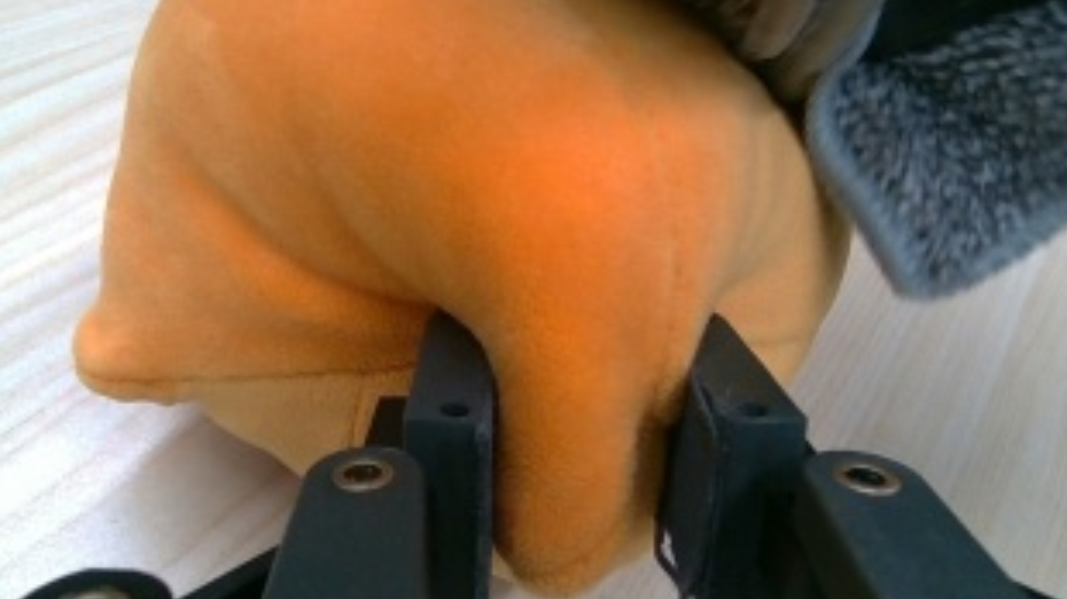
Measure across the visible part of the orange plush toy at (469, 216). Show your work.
True span ≈ 11.1 cm
Edges: (136, 65), (794, 364)
Span in pixels = √((794 − 136)² + (364 − 65)²) = 723 px
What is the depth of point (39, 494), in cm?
14.3
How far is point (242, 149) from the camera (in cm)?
8.4
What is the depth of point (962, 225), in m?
0.100
